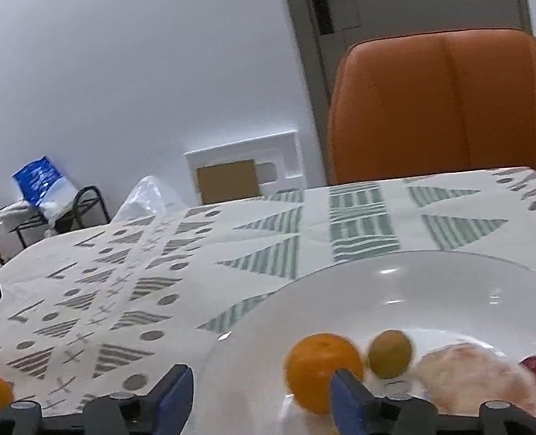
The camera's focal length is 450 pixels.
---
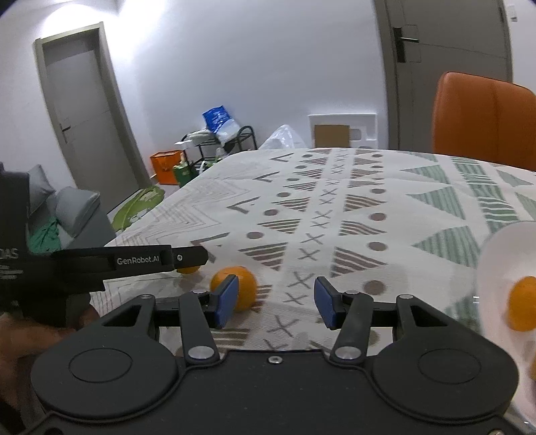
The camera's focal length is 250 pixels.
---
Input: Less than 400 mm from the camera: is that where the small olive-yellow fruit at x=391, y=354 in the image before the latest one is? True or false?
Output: true
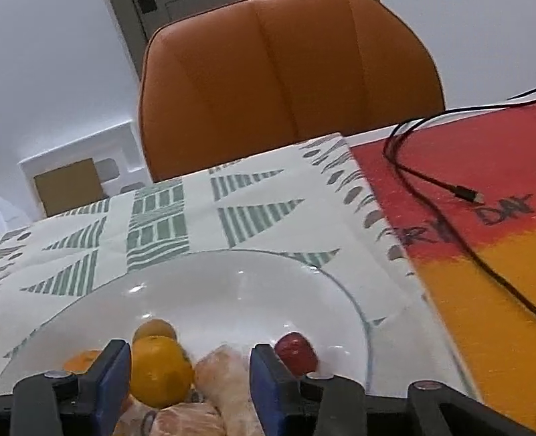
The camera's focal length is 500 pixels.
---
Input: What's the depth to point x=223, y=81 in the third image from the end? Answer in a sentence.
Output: The photo places point x=223, y=81 in the third image from the end at a depth of 1691 mm.
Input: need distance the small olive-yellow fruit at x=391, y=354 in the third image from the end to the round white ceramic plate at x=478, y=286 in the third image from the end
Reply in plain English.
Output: Straight-line distance, the small olive-yellow fruit at x=391, y=354 in the third image from the end to the round white ceramic plate at x=478, y=286 in the third image from the end: 71 mm.
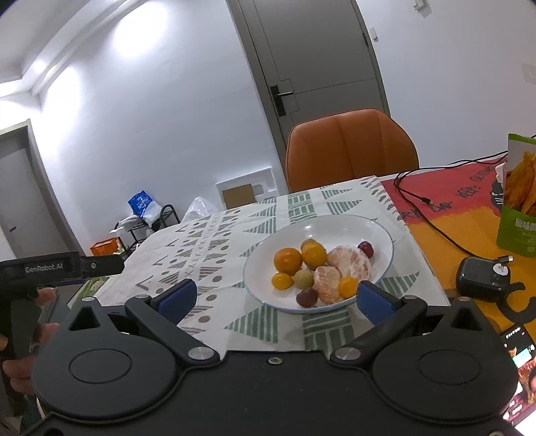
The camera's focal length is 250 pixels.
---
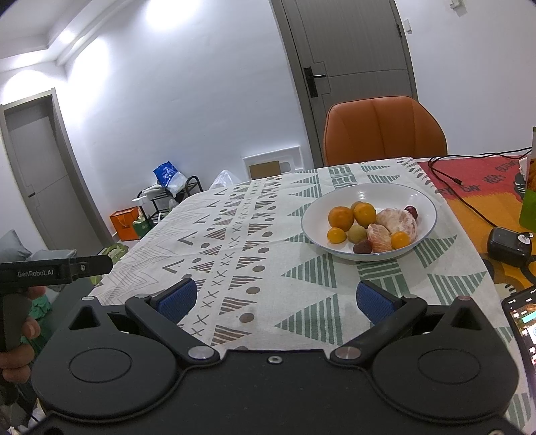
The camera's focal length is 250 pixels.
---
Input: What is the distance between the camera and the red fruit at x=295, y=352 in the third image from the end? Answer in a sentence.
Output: The z-distance from the camera to the red fruit at x=295, y=352 in the third image from the end is 233 mm.
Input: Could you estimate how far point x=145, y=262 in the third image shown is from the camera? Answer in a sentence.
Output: The distance from the camera to point x=145, y=262 in the third image shown is 396 mm.
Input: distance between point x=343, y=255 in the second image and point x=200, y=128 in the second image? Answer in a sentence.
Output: The actual distance between point x=343, y=255 in the second image and point x=200, y=128 in the second image is close to 2123 mm.
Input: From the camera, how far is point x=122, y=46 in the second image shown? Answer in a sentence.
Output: From the lens, point x=122, y=46 in the second image shown is about 1737 mm away.
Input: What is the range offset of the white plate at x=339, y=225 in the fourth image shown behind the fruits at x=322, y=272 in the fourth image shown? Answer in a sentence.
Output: The front-to-back separation from the fruits at x=322, y=272 in the fourth image shown back to the white plate at x=339, y=225 in the fourth image shown is 81 mm.
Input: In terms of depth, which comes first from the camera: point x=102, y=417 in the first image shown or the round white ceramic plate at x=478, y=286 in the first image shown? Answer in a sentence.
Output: Between point x=102, y=417 in the first image shown and the round white ceramic plate at x=478, y=286 in the first image shown, the one more in the foreground is point x=102, y=417 in the first image shown.
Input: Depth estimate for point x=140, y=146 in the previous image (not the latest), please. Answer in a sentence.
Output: The depth of point x=140, y=146 in the previous image (not the latest) is 1826 mm.
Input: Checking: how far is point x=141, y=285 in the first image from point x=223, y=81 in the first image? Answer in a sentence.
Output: The estimated distance from point x=223, y=81 in the first image to point x=141, y=285 in the first image is 1426 mm.
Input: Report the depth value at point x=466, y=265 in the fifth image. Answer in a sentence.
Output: Relative to the camera, point x=466, y=265 in the fifth image sits at a depth of 238 mm.
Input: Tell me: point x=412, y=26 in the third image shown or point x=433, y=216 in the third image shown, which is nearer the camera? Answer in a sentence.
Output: Out of point x=412, y=26 in the third image shown and point x=433, y=216 in the third image shown, closest to the camera is point x=433, y=216 in the third image shown.
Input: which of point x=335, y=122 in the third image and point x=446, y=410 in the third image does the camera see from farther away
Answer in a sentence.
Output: Out of point x=335, y=122 in the third image and point x=446, y=410 in the third image, the one further from the camera is point x=335, y=122 in the third image.
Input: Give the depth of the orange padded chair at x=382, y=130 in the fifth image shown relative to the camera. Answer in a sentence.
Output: By my estimate, the orange padded chair at x=382, y=130 in the fifth image shown is 830 mm from the camera.
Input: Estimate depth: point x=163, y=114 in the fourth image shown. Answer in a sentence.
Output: The camera sees point x=163, y=114 in the fourth image shown at a depth of 1704 mm.
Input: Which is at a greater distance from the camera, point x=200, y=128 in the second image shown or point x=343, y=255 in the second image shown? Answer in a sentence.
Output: In terms of distance to the camera, between point x=200, y=128 in the second image shown and point x=343, y=255 in the second image shown the larger belongs to point x=200, y=128 in the second image shown.
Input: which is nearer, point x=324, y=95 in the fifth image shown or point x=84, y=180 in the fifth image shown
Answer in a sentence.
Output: Out of point x=324, y=95 in the fifth image shown and point x=84, y=180 in the fifth image shown, closest to the camera is point x=324, y=95 in the fifth image shown.
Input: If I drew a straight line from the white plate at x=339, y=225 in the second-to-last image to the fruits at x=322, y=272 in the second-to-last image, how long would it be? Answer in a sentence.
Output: The actual distance between the white plate at x=339, y=225 in the second-to-last image and the fruits at x=322, y=272 in the second-to-last image is close to 108 mm.
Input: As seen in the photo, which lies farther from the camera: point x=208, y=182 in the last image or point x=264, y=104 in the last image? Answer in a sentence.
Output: Comparing point x=208, y=182 in the last image with point x=264, y=104 in the last image, the object at greater depth is point x=208, y=182 in the last image.
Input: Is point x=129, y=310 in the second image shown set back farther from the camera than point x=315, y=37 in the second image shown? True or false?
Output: false
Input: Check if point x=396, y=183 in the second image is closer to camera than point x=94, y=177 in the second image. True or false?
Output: true
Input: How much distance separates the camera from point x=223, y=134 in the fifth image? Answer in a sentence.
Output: The photo places point x=223, y=134 in the fifth image at a depth of 1881 mm.
